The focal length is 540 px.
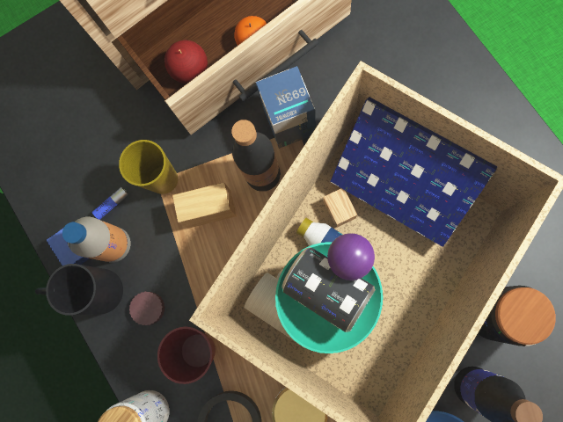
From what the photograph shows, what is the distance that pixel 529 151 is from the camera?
897 mm

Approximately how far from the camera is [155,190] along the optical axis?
878mm

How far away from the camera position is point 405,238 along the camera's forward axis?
88.4 cm

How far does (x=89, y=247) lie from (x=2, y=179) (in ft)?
0.925

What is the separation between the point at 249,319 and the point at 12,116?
55.9 cm

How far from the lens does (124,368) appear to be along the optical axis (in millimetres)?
885

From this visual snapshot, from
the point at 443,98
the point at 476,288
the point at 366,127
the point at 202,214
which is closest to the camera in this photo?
the point at 476,288

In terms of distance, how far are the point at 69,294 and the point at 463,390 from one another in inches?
24.47

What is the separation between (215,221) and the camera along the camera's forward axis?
0.916m

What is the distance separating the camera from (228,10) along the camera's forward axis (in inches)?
37.78

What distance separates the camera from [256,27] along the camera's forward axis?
889 mm

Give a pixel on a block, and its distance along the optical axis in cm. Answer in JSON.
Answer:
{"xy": [339, 207], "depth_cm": 86.4}

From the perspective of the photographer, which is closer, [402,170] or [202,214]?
[402,170]

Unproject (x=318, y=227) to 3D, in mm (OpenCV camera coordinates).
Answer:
(58, 26, 857)

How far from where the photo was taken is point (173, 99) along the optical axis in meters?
0.796

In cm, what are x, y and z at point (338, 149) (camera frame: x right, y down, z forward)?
(9.6, -10.5, 91.9)

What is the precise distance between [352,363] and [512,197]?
35.3 cm

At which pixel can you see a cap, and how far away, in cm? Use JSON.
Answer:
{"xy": [147, 308], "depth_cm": 88.4}

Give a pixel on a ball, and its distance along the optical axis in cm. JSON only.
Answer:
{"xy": [351, 257], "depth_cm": 67.9}

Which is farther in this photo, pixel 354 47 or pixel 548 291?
pixel 354 47

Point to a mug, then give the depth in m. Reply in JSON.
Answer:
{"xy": [79, 287], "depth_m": 0.907}
